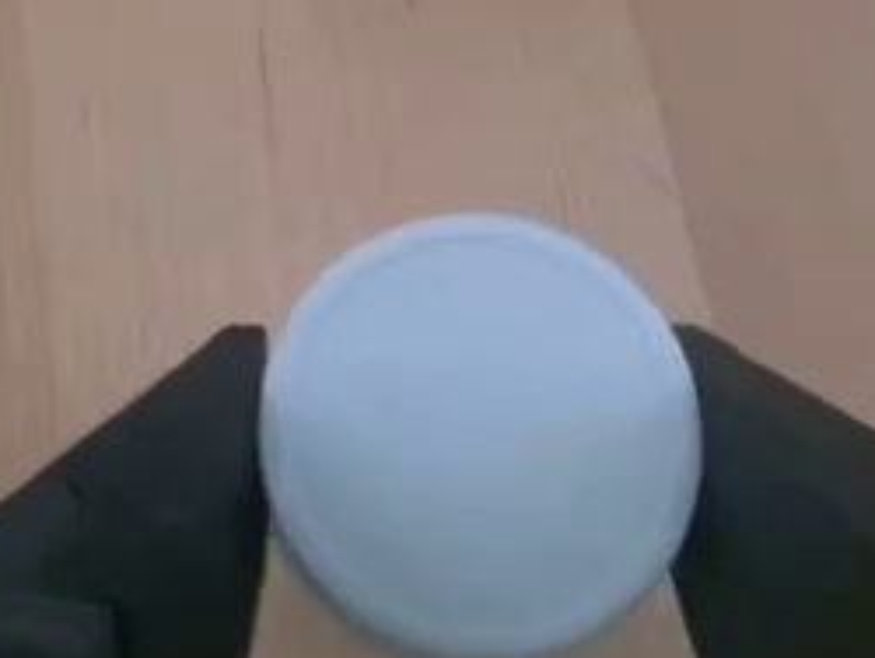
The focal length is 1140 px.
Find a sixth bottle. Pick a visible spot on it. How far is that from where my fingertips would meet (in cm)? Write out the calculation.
Where the fingertips would meet: at (454, 401), depth ≈ 10.9 cm
Sixth bottle: at (477, 432), depth ≈ 8.6 cm
Forward = object depth - fingertip depth = 8.6 - 10.9 = -2.3 cm
Right of the fingertips ≈ 0.0 cm
Down from the fingertips ≈ -0.2 cm
Straight-line distance = sqrt(forward^2 + right^2 + down^2) = sqrt((-2.3)^2 + 0.0^2 + (-0.2)^2) = 2.3 cm
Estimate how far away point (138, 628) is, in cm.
6.4
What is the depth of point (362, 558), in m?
0.084
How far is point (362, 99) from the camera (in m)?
0.171
